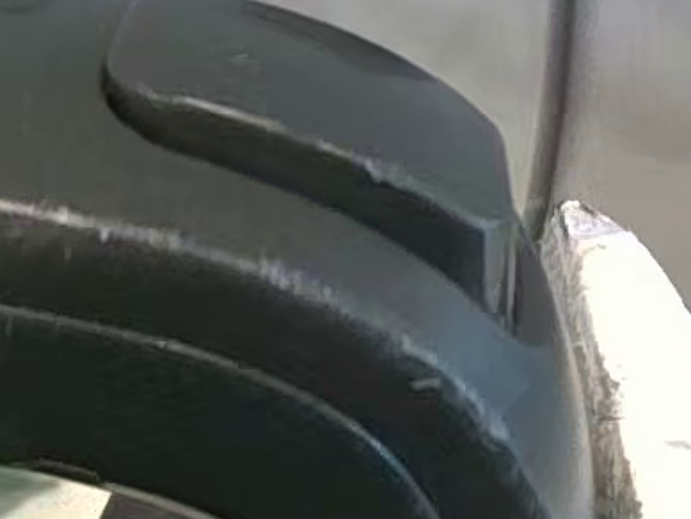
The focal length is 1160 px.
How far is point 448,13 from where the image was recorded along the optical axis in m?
0.380

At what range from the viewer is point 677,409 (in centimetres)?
9.2

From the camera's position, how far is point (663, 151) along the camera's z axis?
1.351 feet

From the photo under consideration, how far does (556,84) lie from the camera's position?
396mm

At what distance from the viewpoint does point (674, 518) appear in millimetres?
83

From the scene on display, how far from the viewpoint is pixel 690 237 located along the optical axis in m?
0.434

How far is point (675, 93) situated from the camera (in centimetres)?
39.9

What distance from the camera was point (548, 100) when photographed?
0.400 meters
